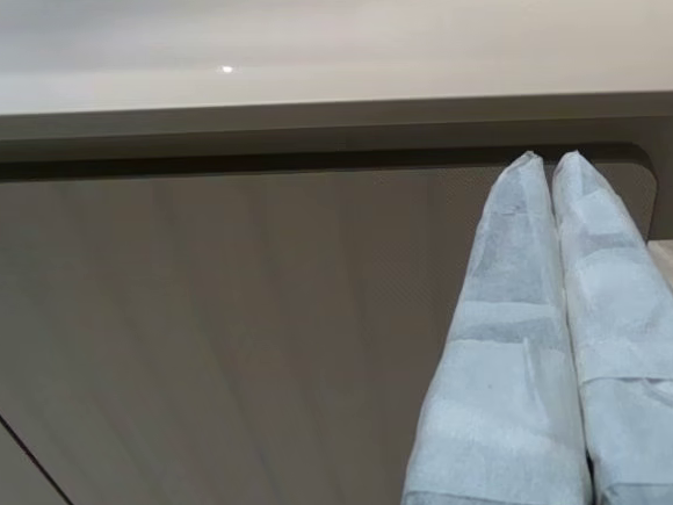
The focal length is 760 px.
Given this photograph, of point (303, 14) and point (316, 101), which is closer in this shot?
point (316, 101)

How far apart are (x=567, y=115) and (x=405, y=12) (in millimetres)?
116

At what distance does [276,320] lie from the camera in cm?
44.6

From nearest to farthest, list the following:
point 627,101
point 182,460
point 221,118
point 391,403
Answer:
point 627,101 < point 221,118 < point 391,403 < point 182,460

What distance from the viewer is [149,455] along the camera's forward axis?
0.571 metres

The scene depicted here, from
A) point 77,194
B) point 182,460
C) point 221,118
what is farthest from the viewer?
point 182,460

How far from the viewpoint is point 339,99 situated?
344mm

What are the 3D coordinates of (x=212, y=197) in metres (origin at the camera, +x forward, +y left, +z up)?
(0.385, 0.058, 0.028)

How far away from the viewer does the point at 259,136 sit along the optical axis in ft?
1.199

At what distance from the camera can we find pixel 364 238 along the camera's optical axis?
39.2 cm

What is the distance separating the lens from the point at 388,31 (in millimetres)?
384

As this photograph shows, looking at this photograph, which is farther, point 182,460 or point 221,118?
point 182,460

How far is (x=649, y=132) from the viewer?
34.0 centimetres

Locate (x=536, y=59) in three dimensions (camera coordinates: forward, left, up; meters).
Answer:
(0.349, -0.097, 0.094)

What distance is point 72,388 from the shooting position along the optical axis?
51.7cm

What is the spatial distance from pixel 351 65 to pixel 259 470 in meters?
0.332

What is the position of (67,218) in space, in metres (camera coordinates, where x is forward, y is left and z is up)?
(0.409, 0.131, 0.018)

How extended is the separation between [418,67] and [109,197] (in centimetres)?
16.4

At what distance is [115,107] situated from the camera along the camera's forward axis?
1.193ft

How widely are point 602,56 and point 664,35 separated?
0.040 metres

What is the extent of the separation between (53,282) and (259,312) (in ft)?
0.361

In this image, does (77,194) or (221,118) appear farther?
(77,194)

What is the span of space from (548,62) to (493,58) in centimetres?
2.7
